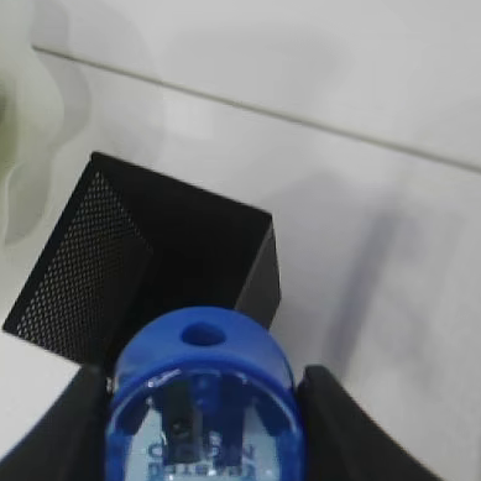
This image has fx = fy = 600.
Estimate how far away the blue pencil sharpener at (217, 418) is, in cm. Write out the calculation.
True size ≈ 3.1 cm
Edges: (109, 418), (299, 418)
Apparent size = 299 - 109 = 190 px
Distance from the camera = focal length · true size / apparent size = 600 · 3.1 / 190 = 9.8 cm
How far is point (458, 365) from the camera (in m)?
0.282
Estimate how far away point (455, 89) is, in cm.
32.6
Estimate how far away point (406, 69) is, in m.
0.334
